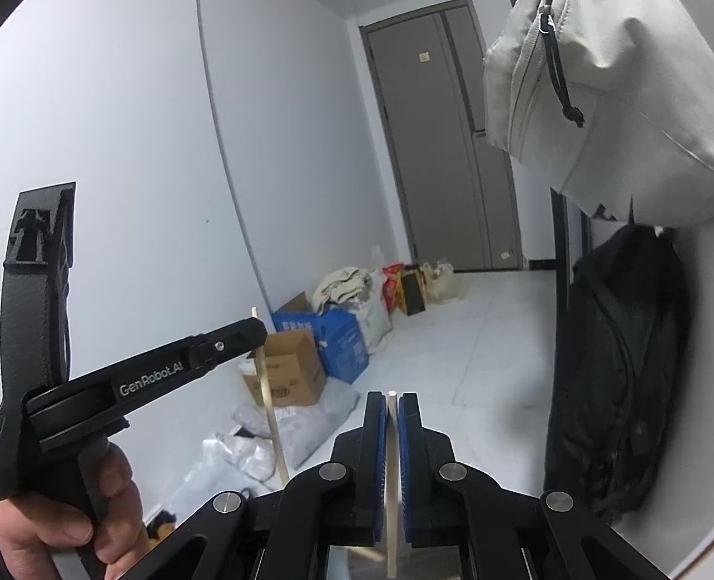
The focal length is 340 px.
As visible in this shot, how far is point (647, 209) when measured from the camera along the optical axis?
19.6 centimetres

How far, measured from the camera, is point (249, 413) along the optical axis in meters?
1.21

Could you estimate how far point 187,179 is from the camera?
3.643 feet

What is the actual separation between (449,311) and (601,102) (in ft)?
5.94

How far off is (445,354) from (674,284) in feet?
4.34

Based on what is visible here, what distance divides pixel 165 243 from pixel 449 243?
6.465ft

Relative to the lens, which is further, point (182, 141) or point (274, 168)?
point (274, 168)

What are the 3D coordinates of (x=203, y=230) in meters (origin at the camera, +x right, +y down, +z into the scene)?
(-0.578, -0.228, 1.180)

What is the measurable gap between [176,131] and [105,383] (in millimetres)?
1285

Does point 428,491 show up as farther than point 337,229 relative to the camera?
No

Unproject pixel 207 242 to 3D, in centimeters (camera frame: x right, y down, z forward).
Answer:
(-56.5, -18.3, 119.6)

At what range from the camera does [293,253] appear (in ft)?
5.33

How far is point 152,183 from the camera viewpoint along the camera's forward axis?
3.233 feet

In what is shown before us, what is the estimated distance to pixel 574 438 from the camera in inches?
12.67

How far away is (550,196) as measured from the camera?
76.42 inches

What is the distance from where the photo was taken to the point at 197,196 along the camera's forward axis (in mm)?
1154

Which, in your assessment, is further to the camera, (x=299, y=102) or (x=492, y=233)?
(x=492, y=233)

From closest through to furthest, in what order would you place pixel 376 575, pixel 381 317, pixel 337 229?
pixel 376 575 < pixel 381 317 < pixel 337 229

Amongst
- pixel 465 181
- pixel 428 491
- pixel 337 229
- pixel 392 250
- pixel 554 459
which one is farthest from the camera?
pixel 392 250

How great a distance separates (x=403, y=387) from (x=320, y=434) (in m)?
0.41

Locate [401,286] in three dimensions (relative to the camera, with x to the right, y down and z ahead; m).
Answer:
(0.253, -0.021, 1.955)

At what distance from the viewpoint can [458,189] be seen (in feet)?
7.44

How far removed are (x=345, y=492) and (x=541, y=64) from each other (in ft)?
0.78
